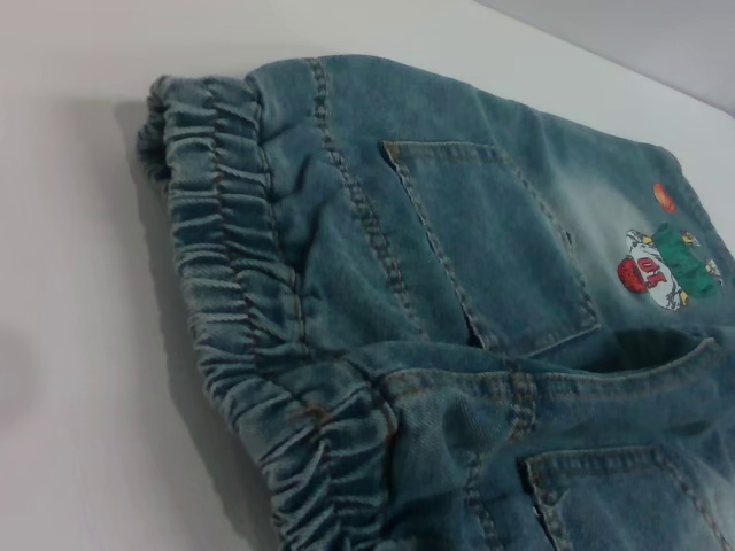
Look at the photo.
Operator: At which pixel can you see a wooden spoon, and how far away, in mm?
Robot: The camera can't see the wooden spoon from here.
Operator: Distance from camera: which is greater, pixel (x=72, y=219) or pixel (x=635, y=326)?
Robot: Pixel (x=635, y=326)
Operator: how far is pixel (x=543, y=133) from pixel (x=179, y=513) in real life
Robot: 387 millimetres
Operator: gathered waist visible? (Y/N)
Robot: Y
